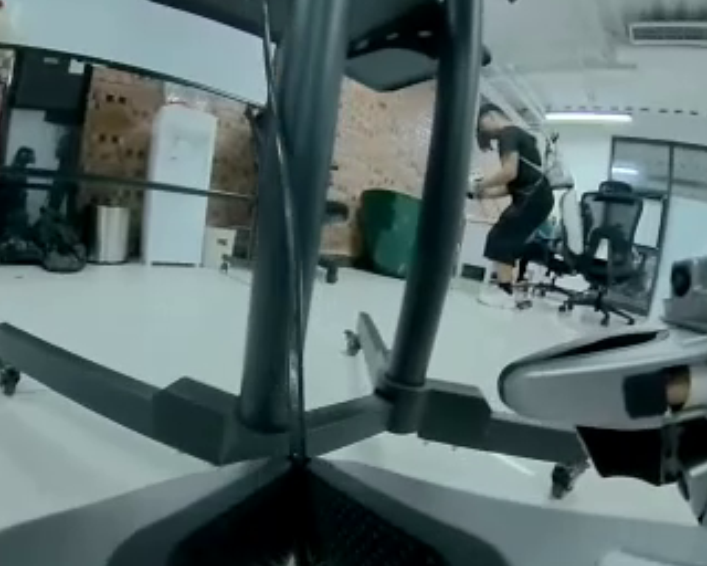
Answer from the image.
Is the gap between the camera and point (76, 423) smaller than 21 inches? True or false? True
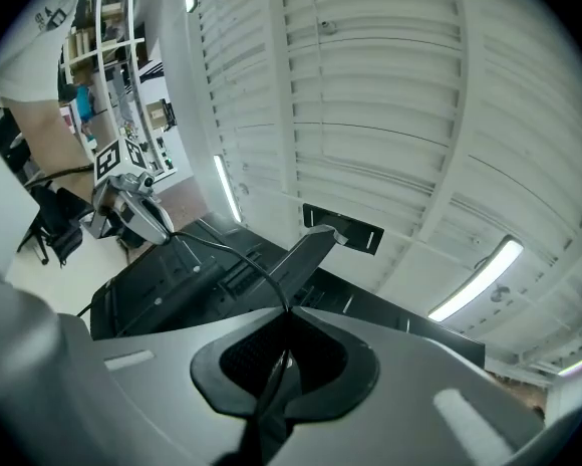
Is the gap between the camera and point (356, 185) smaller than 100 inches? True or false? True
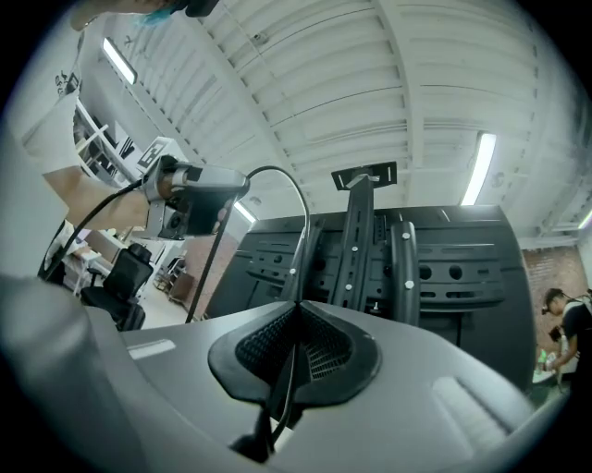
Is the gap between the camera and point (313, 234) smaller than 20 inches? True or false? True
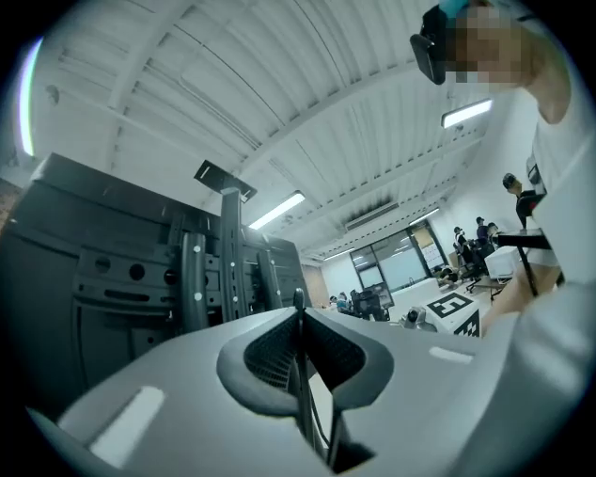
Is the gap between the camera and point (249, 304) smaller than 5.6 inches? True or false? False
